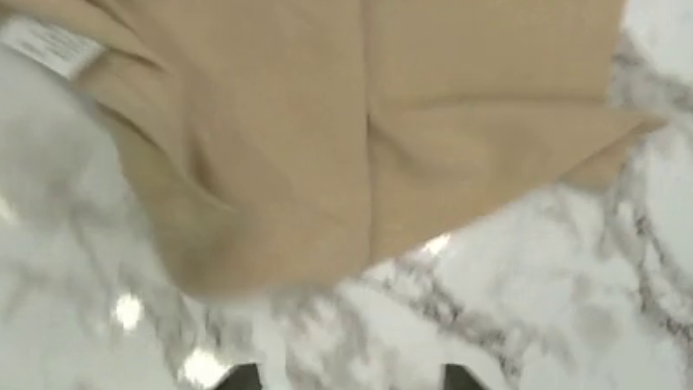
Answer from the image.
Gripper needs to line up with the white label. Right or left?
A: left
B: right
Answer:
A
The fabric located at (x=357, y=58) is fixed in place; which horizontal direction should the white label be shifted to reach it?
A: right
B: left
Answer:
A
